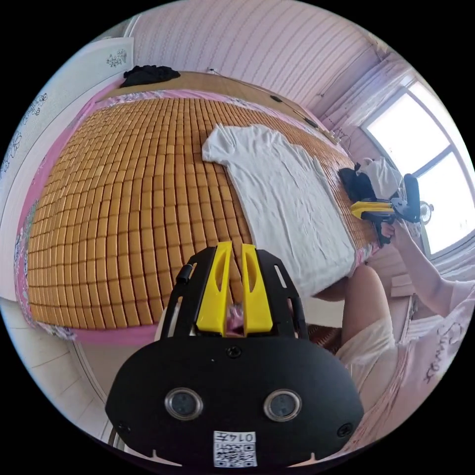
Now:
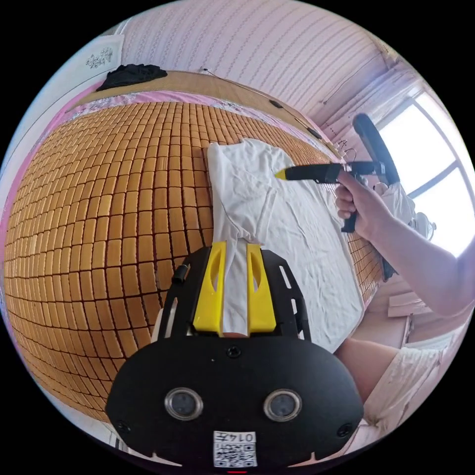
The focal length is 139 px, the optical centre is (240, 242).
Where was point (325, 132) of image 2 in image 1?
[324, 123]
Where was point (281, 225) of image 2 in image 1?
[278, 171]
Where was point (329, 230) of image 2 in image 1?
[316, 184]
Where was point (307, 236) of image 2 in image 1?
[297, 181]
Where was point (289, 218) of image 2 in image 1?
[284, 169]
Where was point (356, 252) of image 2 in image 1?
[344, 207]
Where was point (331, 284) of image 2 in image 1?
[320, 216]
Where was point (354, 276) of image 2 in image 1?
[343, 221]
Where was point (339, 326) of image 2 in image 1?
[332, 249]
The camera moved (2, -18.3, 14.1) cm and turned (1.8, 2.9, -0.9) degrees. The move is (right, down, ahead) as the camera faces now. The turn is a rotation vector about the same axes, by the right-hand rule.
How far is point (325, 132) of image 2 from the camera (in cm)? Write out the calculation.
Same point in image 1: (324, 123)
Lens distortion: too large to triangulate
Estimated depth: about 145.4 cm
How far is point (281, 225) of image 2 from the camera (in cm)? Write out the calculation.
Same point in image 1: (278, 171)
Lens distortion: too large to triangulate
Estimated depth: about 29.3 cm
